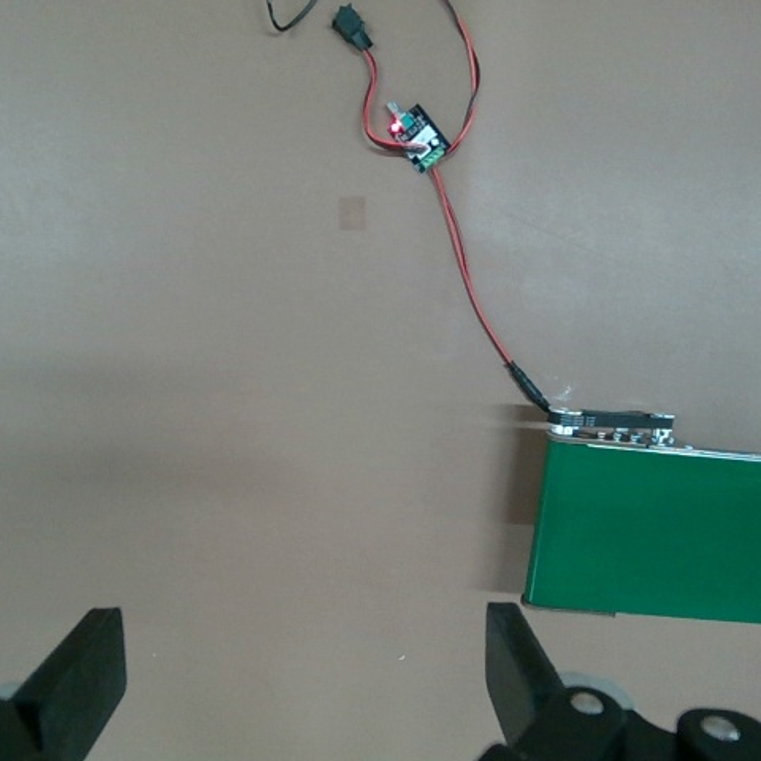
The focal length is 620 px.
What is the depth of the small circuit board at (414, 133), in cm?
54.4
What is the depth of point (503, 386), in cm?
57.9
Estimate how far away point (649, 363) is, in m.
0.576
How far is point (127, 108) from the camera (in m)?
0.538
